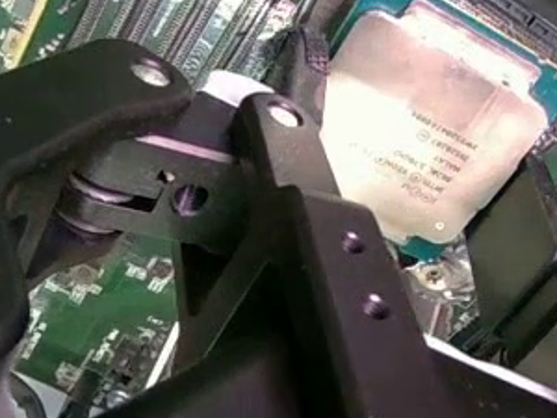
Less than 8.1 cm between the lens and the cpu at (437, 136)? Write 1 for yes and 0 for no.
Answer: 0
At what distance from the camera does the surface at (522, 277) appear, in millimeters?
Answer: 133 mm.
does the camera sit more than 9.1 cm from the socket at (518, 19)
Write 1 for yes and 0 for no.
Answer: 1
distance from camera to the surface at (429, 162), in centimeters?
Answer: 15.1 cm.
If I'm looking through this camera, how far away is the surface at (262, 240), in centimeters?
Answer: 9.5 cm.
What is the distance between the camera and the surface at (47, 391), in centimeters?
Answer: 23.0 cm.
